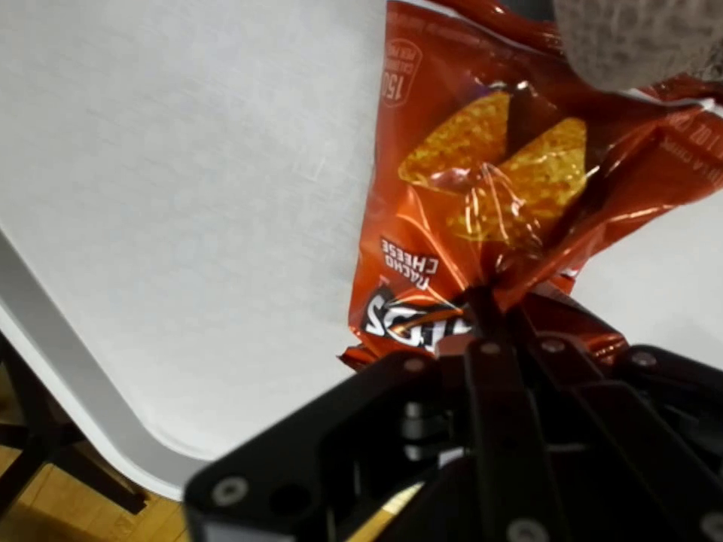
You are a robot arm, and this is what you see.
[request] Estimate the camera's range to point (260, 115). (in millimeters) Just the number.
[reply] 206
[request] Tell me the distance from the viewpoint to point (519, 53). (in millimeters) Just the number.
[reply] 139
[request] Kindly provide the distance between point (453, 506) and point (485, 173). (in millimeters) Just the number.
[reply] 87
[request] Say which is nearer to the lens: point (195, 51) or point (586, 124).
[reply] point (586, 124)
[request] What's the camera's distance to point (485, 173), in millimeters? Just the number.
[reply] 141
